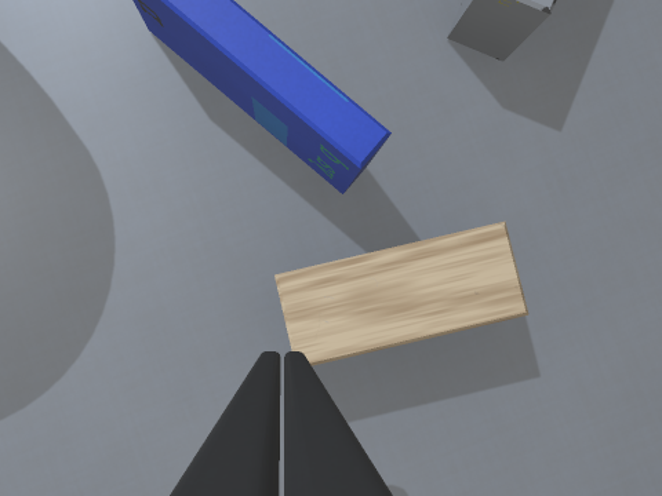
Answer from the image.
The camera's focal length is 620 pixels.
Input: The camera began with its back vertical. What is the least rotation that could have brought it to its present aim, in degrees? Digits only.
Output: 85
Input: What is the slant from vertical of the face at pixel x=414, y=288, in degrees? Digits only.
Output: 90
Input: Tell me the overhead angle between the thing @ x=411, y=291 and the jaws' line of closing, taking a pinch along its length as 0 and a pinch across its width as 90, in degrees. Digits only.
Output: 13
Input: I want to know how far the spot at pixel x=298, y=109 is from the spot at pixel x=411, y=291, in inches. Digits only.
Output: 2
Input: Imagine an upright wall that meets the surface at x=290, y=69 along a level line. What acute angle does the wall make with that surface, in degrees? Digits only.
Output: 90
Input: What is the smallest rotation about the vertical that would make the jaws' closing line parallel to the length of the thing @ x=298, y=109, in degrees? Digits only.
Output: 40
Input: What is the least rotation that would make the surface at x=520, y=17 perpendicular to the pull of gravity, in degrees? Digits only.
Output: 90
